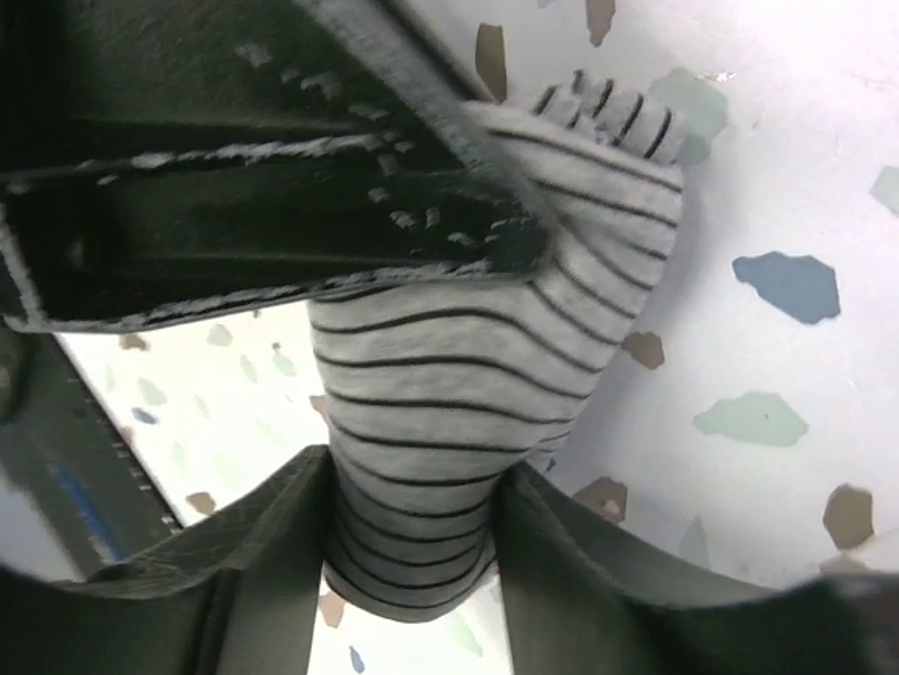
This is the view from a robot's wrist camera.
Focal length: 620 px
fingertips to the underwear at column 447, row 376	0.050 meters.
